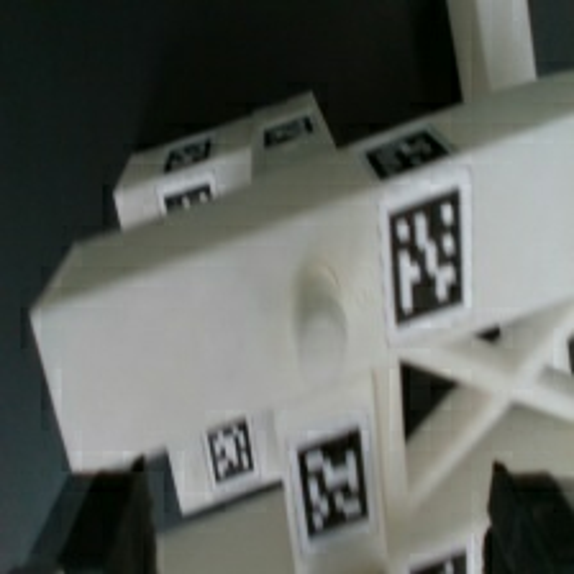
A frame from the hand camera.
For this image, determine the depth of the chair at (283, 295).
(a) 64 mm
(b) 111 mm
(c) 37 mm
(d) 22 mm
(b) 111 mm
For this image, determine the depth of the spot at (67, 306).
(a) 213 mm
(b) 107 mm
(b) 107 mm
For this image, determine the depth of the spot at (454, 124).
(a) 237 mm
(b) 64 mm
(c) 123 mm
(c) 123 mm
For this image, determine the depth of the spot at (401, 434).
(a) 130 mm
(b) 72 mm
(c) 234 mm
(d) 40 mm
(a) 130 mm
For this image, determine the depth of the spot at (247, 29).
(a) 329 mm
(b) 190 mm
(b) 190 mm
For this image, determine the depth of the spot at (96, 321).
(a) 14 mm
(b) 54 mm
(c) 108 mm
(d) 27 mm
(c) 108 mm
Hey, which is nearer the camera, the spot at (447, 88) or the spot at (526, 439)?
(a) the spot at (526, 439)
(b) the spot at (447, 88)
(a) the spot at (526, 439)
